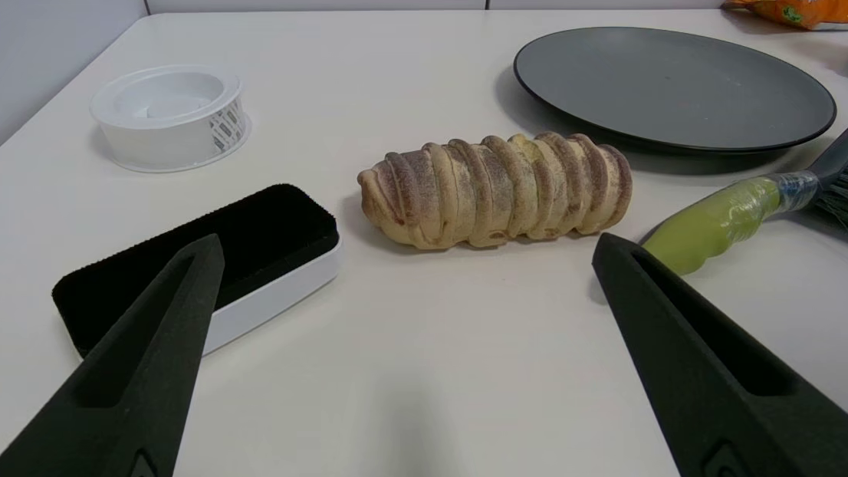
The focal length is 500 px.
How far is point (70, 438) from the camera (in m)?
0.068
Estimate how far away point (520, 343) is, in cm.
22.3
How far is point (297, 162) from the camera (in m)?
0.340
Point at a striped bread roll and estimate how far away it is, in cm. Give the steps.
Position in the image: (453, 193)
Endpoints: (362, 204), (630, 177)
Span in pixels = sqrt((630 - 362)^2 + (204 - 177)^2) = 269 px
True span ≈ 14.2 cm
Depth = focal length * true span / span in pixels = 500 * 14.2 / 269 = 26.4 cm
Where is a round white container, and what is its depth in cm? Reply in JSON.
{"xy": [160, 99], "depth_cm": 37.3}
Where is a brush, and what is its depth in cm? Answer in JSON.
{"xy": [723, 218], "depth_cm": 24.9}
